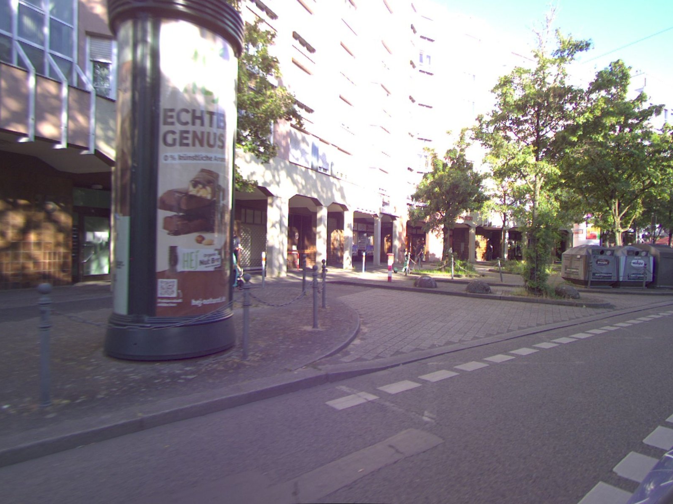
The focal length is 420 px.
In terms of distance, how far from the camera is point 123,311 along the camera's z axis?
513cm

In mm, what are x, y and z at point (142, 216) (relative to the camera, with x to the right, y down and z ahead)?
(-2284, -409, 4946)

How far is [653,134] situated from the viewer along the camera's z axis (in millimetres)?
16880

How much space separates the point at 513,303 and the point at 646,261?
29.8 feet

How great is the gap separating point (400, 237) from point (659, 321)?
880 inches

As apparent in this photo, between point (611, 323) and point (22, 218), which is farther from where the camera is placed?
point (22, 218)

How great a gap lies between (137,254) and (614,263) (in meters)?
17.4

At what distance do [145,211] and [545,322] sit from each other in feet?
25.7

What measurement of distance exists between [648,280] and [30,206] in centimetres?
2083

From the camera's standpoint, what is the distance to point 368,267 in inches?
910

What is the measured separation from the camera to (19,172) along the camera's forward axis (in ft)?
35.5

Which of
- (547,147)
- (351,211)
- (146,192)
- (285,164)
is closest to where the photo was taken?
(146,192)

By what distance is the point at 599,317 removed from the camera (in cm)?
959

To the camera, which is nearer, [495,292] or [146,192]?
[146,192]

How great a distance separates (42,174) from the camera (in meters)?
11.3

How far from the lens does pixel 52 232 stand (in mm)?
11575

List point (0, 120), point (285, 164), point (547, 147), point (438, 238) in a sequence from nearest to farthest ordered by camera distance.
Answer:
point (0, 120), point (547, 147), point (285, 164), point (438, 238)

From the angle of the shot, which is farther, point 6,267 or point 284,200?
point 284,200

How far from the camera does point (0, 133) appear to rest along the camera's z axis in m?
8.84

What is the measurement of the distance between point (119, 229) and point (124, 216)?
186 millimetres

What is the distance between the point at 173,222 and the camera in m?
5.04

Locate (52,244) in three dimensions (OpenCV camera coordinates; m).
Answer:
(-7.81, -0.21, 11.60)

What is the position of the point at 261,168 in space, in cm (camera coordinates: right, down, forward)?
(-284, -306, 1583)
